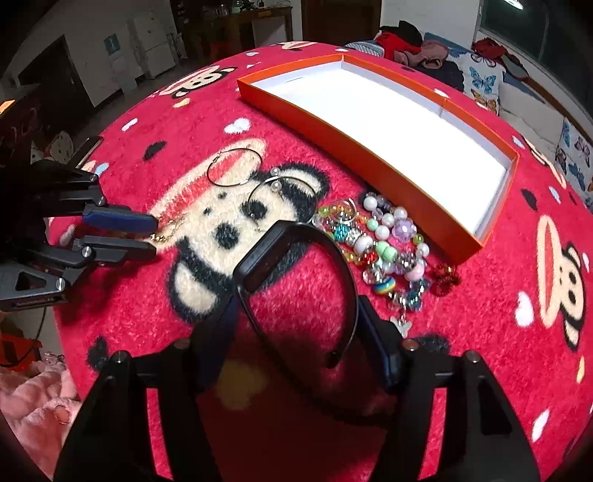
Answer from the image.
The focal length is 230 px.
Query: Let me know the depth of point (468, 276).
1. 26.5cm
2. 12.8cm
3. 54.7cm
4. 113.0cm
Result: 2
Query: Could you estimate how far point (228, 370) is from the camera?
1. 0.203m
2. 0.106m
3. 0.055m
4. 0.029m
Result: 2
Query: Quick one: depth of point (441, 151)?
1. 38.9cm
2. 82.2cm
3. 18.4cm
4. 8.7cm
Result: 3
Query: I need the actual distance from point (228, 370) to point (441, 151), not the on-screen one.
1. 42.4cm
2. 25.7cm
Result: 2
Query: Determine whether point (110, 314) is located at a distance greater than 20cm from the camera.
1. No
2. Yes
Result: 1
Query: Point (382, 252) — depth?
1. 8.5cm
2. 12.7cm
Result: 2
